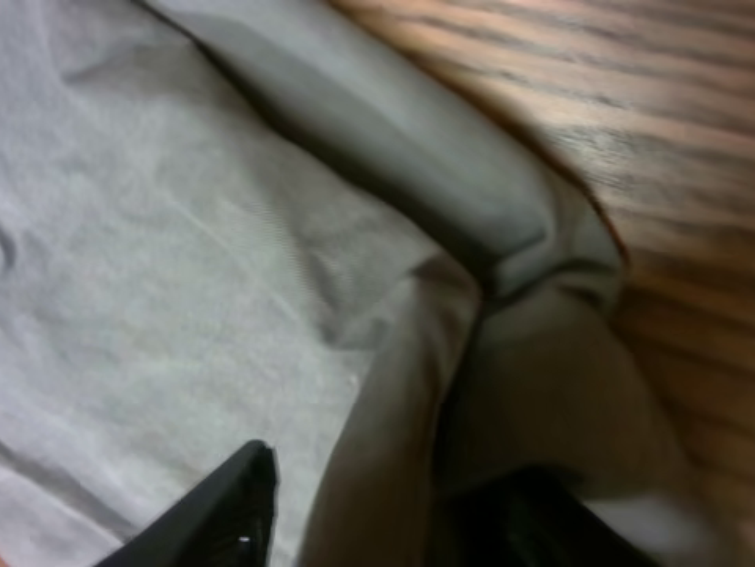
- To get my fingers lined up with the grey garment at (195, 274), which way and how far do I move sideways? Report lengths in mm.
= left: 48
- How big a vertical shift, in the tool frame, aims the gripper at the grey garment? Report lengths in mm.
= up: 17
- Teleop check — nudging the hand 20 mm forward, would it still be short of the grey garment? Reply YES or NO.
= YES
